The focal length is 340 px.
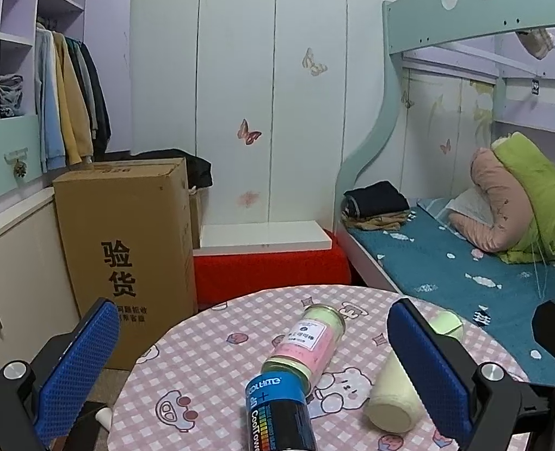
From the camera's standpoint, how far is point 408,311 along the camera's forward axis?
102 mm

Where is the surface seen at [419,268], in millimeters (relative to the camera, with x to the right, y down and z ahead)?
(587, 180, 1300)

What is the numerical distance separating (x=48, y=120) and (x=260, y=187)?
1.14 m

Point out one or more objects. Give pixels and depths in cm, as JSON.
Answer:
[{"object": "white wardrobe", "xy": [251, 98], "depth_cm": 164.8}, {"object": "cardboard box", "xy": [126, 256], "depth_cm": 107.4}]

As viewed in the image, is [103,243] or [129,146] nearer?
[103,243]

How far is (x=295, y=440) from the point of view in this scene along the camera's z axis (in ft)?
0.84

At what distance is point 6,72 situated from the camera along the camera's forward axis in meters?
0.86

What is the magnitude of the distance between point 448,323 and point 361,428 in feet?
0.65

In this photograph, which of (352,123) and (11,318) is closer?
(11,318)

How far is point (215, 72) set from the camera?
61.78 inches

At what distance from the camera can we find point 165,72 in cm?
152.3

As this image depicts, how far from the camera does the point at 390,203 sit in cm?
167.0

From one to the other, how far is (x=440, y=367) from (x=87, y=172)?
1.23 meters

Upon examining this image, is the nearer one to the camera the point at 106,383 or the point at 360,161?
the point at 106,383

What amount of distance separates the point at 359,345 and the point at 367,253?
1.08 metres

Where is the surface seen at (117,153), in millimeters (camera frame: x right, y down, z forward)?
(-813, -364, 1553)

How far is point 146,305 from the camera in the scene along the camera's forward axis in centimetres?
115.0

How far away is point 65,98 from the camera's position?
1.03 meters
